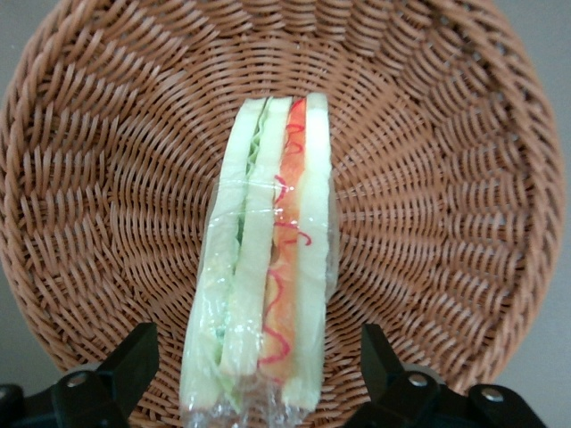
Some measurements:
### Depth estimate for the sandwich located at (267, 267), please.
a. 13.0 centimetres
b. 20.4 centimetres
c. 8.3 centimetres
a

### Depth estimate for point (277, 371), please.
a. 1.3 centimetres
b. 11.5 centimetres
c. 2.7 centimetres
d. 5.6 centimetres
b

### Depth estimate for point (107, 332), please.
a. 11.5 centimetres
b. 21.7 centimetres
b

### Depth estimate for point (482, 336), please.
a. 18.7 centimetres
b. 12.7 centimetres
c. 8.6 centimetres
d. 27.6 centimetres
a

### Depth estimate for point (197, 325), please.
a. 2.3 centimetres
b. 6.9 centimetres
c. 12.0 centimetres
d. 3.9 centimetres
c

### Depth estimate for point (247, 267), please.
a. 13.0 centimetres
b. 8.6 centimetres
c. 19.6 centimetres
a

